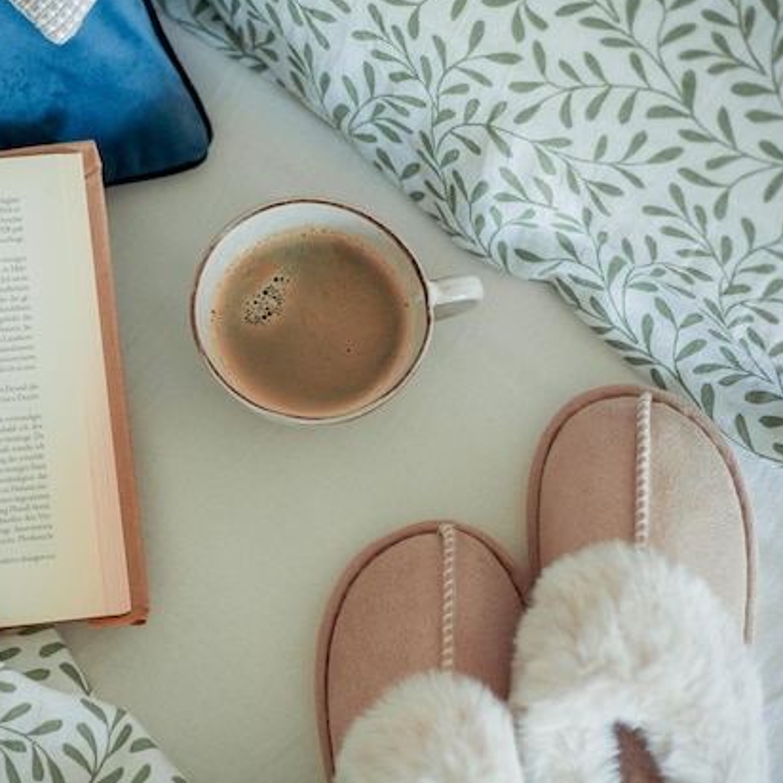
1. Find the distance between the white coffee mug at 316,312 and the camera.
Somewhere near 65.2 centimeters.
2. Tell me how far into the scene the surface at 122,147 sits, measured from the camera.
Estimated at 66.5 centimeters.
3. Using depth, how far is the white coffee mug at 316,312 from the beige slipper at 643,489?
Roughly 16.0 centimeters.
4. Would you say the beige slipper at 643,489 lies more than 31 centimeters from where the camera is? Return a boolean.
True
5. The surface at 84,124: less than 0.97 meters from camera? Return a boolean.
True
